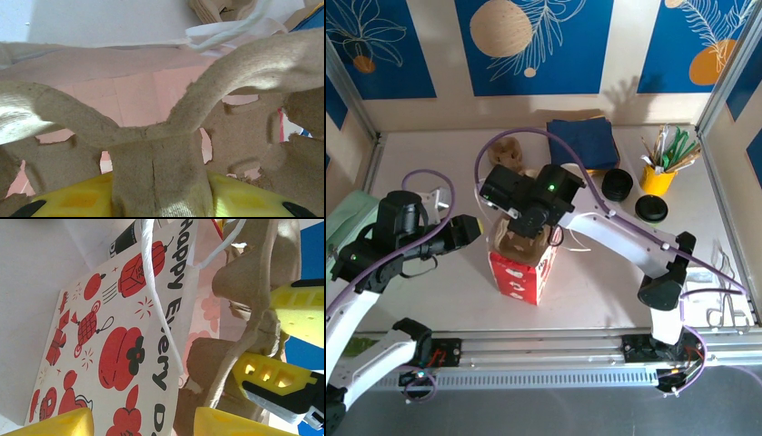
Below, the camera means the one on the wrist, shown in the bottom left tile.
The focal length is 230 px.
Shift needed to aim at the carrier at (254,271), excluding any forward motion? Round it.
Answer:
Right 0.07 meters, up 0.05 meters.
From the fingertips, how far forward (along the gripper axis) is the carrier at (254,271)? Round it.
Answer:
0.07 meters.
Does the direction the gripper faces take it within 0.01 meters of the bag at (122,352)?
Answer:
No.
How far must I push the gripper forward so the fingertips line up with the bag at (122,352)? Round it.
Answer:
0.08 meters.
